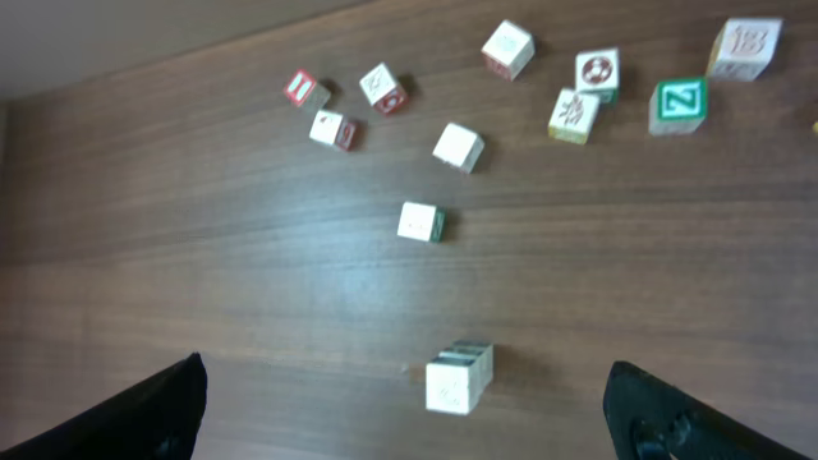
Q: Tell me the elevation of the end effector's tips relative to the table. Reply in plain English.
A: The drop is 0.273 metres.
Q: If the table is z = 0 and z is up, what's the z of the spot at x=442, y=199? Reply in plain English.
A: It's 0.000 metres up.
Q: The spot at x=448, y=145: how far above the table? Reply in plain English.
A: Its height is 0.029 metres.
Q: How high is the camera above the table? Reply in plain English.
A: The camera is at 0.364 metres.
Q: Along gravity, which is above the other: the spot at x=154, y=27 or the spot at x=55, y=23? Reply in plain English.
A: The spot at x=55, y=23 is higher.
